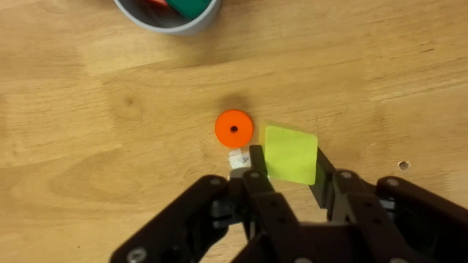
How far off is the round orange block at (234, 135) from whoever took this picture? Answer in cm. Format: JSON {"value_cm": 26.2}
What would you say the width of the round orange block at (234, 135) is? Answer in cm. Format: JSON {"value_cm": 3.8}
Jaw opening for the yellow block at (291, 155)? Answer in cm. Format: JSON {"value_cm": 3.0}
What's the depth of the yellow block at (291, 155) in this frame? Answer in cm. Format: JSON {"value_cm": 14.7}
